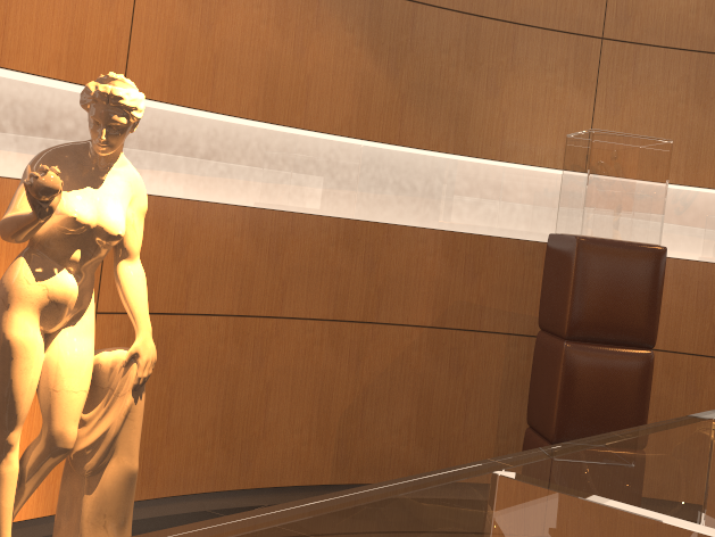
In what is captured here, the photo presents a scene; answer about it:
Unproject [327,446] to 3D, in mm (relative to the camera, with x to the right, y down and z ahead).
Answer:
(-145, 893, 5151)

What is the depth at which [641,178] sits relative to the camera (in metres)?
4.62

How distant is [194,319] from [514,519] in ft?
12.9

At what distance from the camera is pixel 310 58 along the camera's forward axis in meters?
4.88

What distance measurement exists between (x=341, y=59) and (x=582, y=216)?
1.42m

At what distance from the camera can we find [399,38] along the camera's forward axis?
5.10m

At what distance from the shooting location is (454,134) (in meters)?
5.26

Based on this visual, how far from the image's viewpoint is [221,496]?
494cm

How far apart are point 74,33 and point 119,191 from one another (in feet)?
2.98

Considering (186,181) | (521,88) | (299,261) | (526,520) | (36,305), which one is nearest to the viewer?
(526,520)

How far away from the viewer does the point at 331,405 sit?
5141 millimetres

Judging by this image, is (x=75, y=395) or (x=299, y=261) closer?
(x=75, y=395)

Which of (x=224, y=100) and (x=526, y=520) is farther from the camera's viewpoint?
(x=224, y=100)

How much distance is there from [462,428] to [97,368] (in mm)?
2366

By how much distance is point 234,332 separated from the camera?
4.81 m

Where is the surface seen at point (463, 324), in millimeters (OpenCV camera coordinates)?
(564, 299, 5364)

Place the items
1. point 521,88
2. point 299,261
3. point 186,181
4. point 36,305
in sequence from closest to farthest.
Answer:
point 36,305
point 186,181
point 299,261
point 521,88

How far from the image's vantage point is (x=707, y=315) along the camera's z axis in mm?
5433

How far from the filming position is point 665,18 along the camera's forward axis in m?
5.39

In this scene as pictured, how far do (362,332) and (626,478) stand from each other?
417 cm

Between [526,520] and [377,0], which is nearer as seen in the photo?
[526,520]

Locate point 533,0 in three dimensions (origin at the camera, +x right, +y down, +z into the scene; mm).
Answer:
(947, -1443, 5321)

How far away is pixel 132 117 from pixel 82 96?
0.18m
